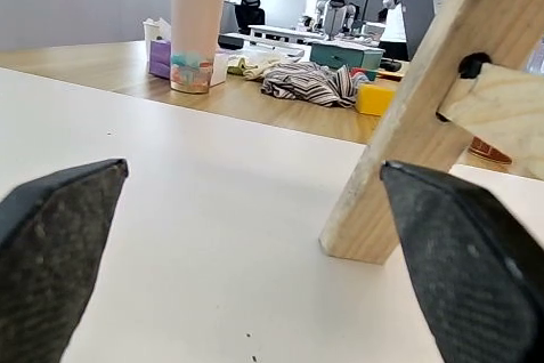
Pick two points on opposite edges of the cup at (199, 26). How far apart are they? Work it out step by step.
True span ~ 7.6 cm
Opposite edges: (171, 26), (220, 27)
Apparent span = sqrt((220 - 171)**2 + (27 - 26)**2) = 49 px
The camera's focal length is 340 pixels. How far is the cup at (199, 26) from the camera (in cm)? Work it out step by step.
Depth = focal length * true span / apparent span = 340 * 7.6 / 49 = 52.7 cm
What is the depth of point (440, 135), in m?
0.15
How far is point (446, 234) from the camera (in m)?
0.07
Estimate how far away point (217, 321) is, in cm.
15.0
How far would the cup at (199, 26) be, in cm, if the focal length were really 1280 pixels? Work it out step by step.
Depth = focal length * true span / apparent span = 1280 * 7.6 / 49 = 198.5 cm
